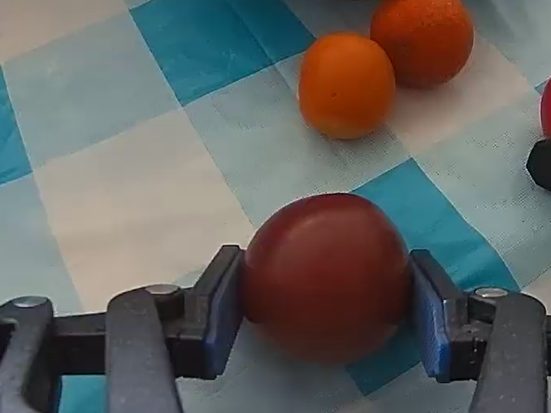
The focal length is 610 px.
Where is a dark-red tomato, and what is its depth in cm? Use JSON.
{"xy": [327, 276], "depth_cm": 12.2}
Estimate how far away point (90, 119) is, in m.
0.191
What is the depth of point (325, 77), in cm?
17.6
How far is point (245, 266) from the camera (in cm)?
13.0
